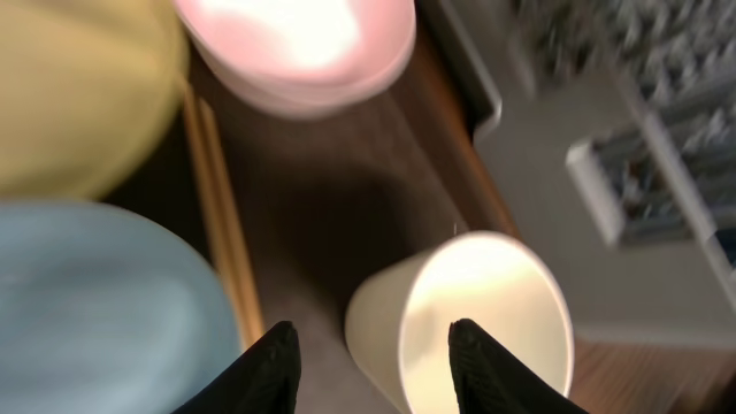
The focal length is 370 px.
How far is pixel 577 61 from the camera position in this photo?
184 millimetres

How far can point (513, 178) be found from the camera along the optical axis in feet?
0.80

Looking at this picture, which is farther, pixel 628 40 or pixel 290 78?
pixel 290 78

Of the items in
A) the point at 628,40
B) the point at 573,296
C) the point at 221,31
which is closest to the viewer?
the point at 628,40

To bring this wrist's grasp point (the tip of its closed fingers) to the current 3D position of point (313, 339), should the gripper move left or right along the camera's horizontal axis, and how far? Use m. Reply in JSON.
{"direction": "left", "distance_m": 0.028}

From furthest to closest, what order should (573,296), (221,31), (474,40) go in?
(573,296) → (474,40) → (221,31)

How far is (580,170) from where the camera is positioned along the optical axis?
208mm

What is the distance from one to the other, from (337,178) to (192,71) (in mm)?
93

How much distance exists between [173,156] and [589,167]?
0.721ft

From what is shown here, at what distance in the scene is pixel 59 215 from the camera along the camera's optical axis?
132 millimetres

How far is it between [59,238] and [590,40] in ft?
0.79

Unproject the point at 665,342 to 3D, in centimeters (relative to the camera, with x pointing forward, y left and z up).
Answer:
(21.1, -16.8, -7.7)

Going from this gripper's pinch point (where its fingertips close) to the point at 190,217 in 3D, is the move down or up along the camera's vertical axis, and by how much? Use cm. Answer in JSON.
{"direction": "up", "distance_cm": 2.9}

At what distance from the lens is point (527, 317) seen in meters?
0.15

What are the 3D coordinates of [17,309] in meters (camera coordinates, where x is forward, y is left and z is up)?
(0.137, 0.131, -0.038)

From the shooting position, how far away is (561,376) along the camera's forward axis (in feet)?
0.47

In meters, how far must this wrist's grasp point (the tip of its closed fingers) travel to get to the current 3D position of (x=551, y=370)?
0.09

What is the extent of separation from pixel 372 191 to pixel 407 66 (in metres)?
0.09

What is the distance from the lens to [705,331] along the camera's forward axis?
192 millimetres

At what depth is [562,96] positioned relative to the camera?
0.645 feet

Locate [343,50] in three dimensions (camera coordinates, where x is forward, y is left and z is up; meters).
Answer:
(0.224, 0.016, 0.095)

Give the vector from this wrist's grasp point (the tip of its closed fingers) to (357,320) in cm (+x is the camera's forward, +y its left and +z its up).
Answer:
(7.7, 0.5, -1.8)

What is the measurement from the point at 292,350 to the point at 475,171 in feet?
0.63

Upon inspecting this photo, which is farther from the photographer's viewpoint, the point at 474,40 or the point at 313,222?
the point at 474,40

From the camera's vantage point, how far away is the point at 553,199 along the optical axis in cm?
22.7

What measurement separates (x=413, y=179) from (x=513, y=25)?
0.10 metres

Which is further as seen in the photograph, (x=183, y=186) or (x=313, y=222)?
(x=313, y=222)
